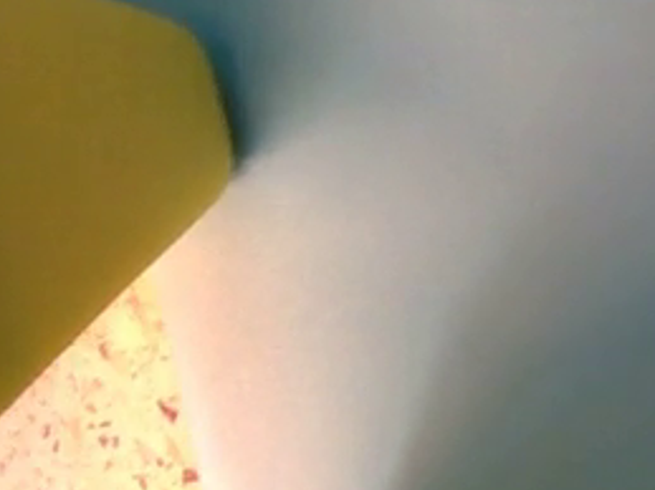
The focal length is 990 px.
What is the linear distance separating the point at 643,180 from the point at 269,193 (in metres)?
0.04

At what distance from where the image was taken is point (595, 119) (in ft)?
0.23

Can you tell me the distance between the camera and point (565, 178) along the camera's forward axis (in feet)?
0.23

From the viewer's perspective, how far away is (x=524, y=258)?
0.07m

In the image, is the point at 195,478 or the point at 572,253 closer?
the point at 572,253

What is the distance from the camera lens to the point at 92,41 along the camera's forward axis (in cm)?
7.4

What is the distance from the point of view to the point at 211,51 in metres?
0.09

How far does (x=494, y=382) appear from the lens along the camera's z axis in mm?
78

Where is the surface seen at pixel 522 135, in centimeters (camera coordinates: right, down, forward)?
(1.4, -0.8, 7.3)

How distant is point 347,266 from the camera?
8.7cm

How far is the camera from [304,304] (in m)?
0.09

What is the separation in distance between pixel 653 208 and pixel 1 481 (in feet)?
0.35

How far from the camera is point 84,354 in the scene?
119mm

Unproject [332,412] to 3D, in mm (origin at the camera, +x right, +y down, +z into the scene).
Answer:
(1, 16, 92)

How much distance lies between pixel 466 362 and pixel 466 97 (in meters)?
0.02

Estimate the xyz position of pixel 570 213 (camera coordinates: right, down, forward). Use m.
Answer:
(0.017, -0.002, 0.071)

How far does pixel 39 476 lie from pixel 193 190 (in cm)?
6.7

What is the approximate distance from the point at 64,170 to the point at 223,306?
0.03 meters

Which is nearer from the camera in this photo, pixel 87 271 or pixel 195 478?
pixel 87 271
